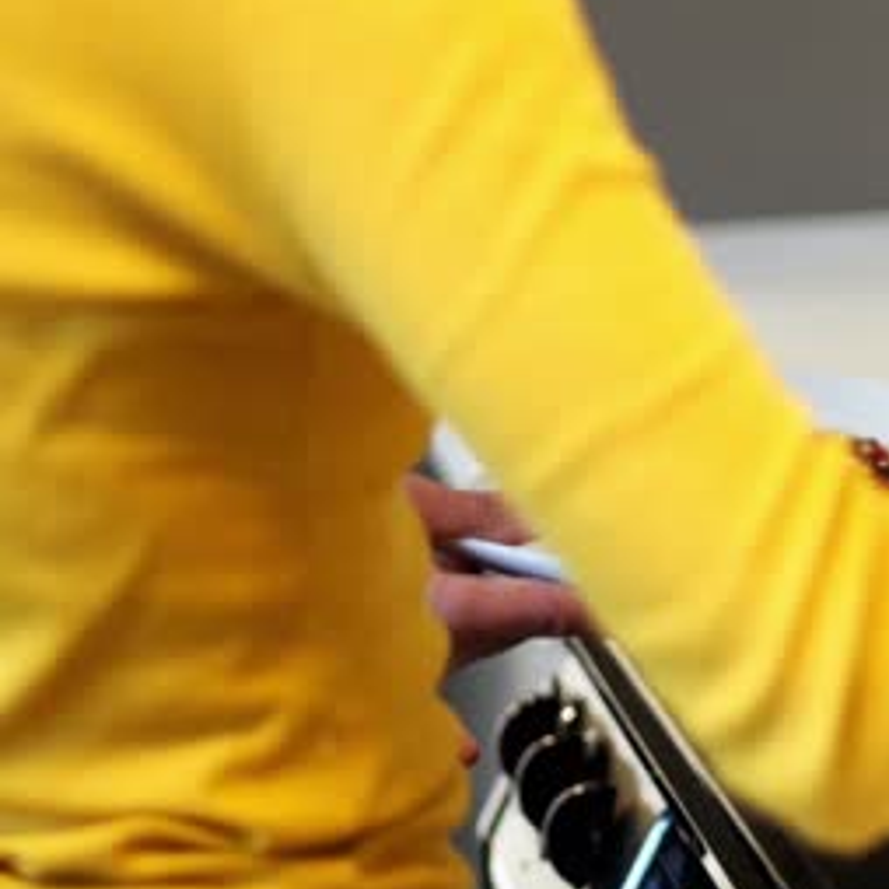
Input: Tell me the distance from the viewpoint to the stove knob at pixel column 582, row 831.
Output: About 1.804m from the camera.
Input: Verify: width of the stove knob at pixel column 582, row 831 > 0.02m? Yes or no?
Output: Yes
